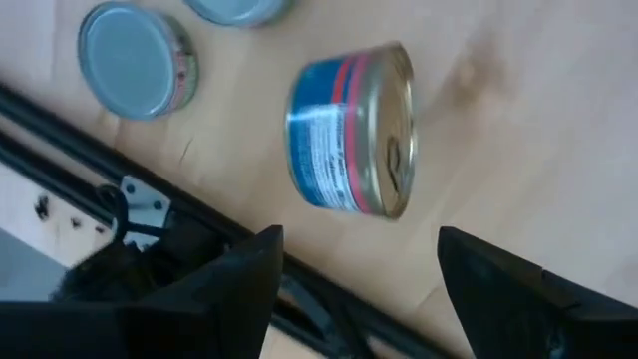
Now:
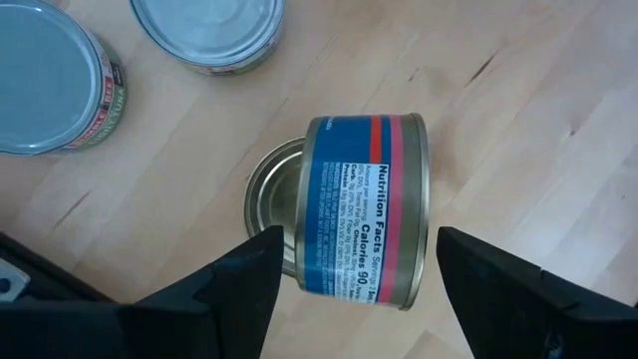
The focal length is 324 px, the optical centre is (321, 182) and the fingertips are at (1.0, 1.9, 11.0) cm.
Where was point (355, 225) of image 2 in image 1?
[323, 156]
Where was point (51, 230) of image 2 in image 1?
[178, 168]
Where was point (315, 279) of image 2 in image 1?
[311, 197]
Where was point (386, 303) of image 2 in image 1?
[370, 213]
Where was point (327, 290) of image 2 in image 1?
[323, 204]
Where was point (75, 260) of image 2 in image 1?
[196, 189]
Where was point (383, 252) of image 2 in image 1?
[347, 174]
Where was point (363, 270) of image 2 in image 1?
[338, 189]
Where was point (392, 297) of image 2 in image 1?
[368, 206]
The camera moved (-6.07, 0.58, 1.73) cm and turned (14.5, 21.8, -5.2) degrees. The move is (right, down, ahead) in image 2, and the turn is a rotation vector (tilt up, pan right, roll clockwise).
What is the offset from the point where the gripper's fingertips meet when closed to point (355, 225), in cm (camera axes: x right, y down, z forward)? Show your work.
In image 1: (323, 156)
Lens distortion: small
Corrected for the turn = (323, 156) rotated by (-14.5, -21.8, 5.2) degrees = (191, 235)
Parallax in x = 191 - 355 = -164 px
Pixels from centre = 191 - 321 = -130 px
Depth = (focal length * move right - pixels from centre * move ahead) / parallax = (324 * (-6.07) - (-130) * 1.73) / (-164) = (-1966.68 - (-224.9)) / (-164) = -1741.78 / (-164) = 10.6 cm
Right of the camera = (x - centre x) * depth / focal length = (355 - 321) * 10.6 / 324 = 1.1 cm
Down from the camera = (y - centre y) * depth / focal length = (225 - 182) * 10.6 / 324 = 1.4 cm
Offset = (right, down, depth) - fingertips = (1.1, 1.4, 10.6) - (1.0, 1.9, 11.0) = (0.1, -0.5, -0.4) cm
Is that point where the fingertips would close? yes
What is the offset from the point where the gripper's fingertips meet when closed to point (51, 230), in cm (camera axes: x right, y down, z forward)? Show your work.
In image 1: (178, 168)
Lens distortion: small
Corrected for the turn = (178, 168) rotated by (-14.5, -21.8, 5.2) degrees = (-17, 236)
Parallax in x = -17 - 51 = -68 px
Pixels from centre = -17 - 321 = -338 px
Depth = (focal length * move right - pixels from centre * move ahead) / parallax = (324 * (-6.07) - (-338) * 1.73) / (-68) = (-1966.68 - (-584.74)) / (-68) = -1381.94 / (-68) = 20.3 cm
Right of the camera ~ -17.2 cm
Down from the camera ~ 3.1 cm
Offset = (right, down, depth) - fingertips = (-17.2, 3.1, 20.3) - (1.0, 1.9, 11.0) = (-18.2, 1.2, 9.3) cm
Is that point where the fingertips would close? no
